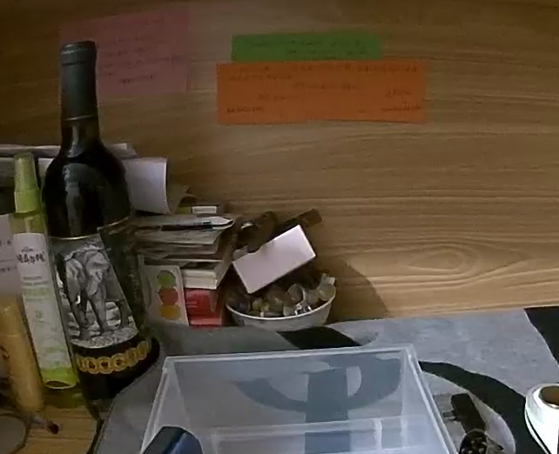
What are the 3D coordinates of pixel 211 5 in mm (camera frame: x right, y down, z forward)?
(-79, -220, 506)

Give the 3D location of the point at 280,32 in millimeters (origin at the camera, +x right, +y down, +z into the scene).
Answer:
(-7, -192, 511)

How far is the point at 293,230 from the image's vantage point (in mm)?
495

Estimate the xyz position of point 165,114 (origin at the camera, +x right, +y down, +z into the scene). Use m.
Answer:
(-0.122, -0.116, 0.539)

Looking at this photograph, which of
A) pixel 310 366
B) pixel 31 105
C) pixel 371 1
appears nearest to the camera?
pixel 310 366

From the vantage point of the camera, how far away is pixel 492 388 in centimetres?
40.0

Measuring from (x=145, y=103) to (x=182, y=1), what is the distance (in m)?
0.108

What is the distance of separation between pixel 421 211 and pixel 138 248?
0.293 meters

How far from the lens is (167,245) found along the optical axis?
449 mm

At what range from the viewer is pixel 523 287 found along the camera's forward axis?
564 millimetres

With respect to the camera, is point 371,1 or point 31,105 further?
point 31,105

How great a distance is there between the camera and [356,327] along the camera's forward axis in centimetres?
49.9

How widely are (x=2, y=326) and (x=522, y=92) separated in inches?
21.53

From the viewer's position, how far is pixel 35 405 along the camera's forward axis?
430mm

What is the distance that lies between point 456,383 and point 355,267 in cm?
19.1

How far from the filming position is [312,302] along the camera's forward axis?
0.497 meters

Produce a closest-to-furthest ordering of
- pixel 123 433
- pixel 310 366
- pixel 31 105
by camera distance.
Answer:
pixel 310 366 < pixel 123 433 < pixel 31 105

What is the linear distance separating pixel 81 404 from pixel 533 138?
0.519 metres

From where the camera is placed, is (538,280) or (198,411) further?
(538,280)

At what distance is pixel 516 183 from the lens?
534 mm

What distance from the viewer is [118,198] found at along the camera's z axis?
0.388 m

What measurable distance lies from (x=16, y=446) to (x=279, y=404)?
0.238 meters

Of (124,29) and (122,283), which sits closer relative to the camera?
(122,283)
